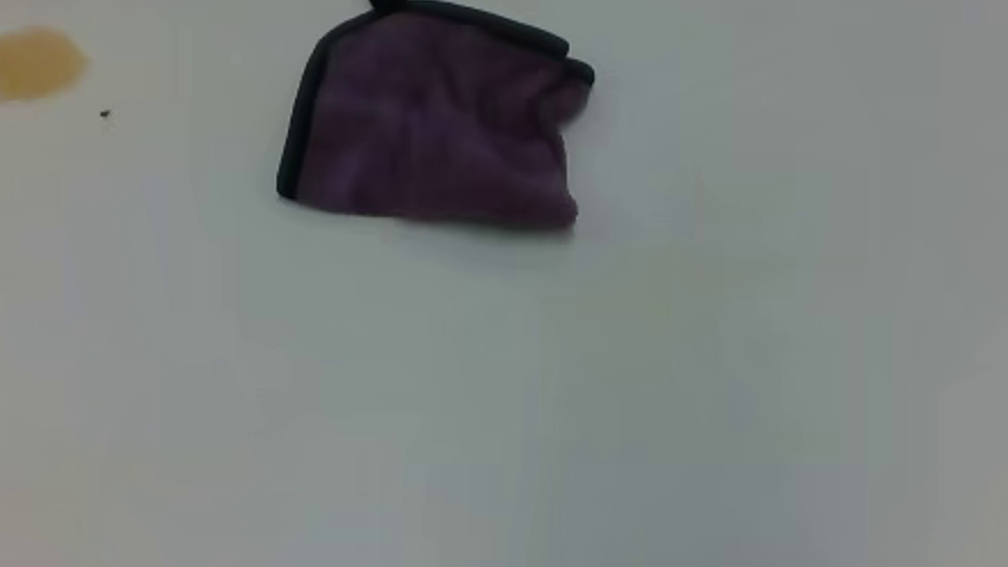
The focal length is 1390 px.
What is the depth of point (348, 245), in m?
0.553
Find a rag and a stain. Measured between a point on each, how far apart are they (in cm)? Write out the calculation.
Rag: pixel (435, 145), depth ≈ 56.6 cm
Stain: pixel (26, 67), depth ≈ 59.0 cm
Difference in the image plane ≈ 17.7 cm
Depth difference = 59.0 - 56.6 = 2.4 cm
Straight-line distance = √(difference in the image plane² + depth difference²) = √(17.7² + 2.4²) = 17.9 cm
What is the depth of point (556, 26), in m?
0.619
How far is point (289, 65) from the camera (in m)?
0.598
